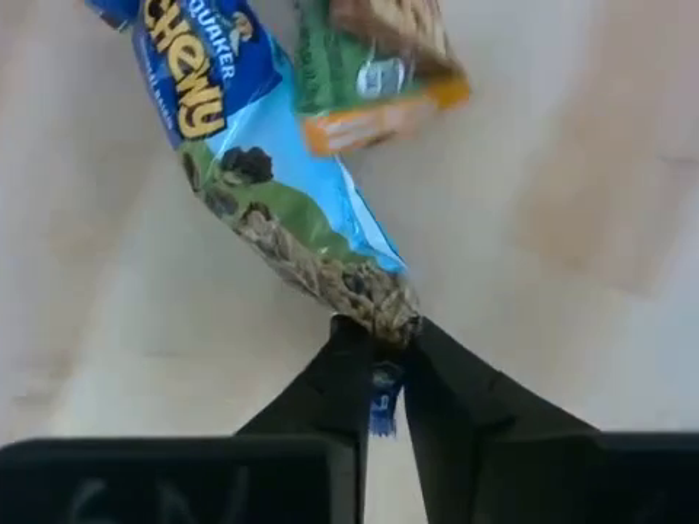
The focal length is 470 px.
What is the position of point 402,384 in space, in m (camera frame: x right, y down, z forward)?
(0.011, 0.025, 0.098)

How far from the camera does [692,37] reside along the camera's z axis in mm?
123

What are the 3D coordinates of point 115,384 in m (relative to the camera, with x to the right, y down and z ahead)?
(-0.062, 0.033, 0.125)

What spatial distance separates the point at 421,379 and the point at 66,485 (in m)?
0.059

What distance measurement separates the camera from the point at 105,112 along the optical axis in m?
0.122

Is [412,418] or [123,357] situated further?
[123,357]

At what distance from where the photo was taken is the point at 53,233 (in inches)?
4.86

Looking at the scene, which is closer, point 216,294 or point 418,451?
point 418,451

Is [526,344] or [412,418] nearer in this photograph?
[412,418]

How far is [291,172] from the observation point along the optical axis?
3.97 inches

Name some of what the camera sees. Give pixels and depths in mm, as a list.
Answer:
- blue Chewy granola bar [251,160]: 101 mm
- green-and-orange bar [369,66]: 102 mm

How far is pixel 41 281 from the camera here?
0.407 ft

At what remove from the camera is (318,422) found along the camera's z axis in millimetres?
61

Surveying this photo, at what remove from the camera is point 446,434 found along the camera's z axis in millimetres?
71

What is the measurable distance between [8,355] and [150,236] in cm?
5.0

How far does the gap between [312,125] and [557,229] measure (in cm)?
7.0

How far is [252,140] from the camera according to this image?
102 mm

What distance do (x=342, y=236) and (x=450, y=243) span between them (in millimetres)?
39
